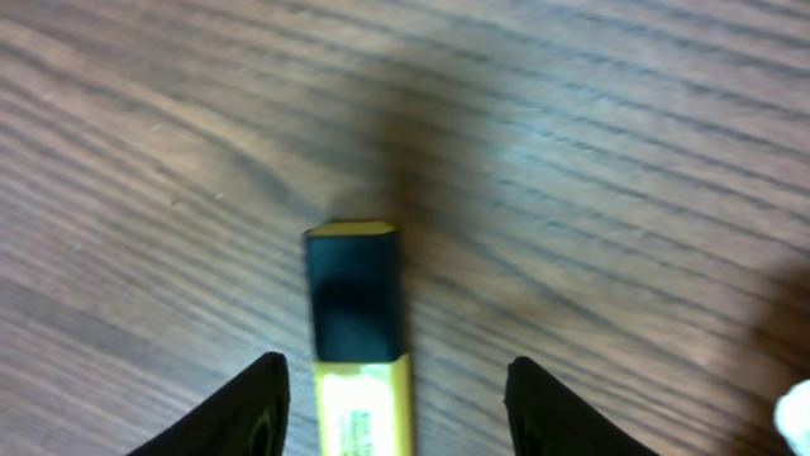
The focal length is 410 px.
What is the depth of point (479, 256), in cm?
11.3
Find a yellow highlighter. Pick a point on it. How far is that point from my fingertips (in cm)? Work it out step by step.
Where the fingertips would meet: at (400, 377), depth ≈ 9.5 cm
Yellow highlighter: at (352, 247), depth ≈ 10.1 cm
Forward = object depth − fingertip depth = 10.1 − 9.5 = 0.6 cm
Right of the fingertips ≈ -1.2 cm
Down from the fingertips ≈ -3.0 cm
Distance = √(forward² + right² + down²) = √(0.6² + (-1.2)² + (-3.0)²) = 3.3 cm
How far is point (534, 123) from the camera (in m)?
0.107
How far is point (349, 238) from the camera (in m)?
0.101
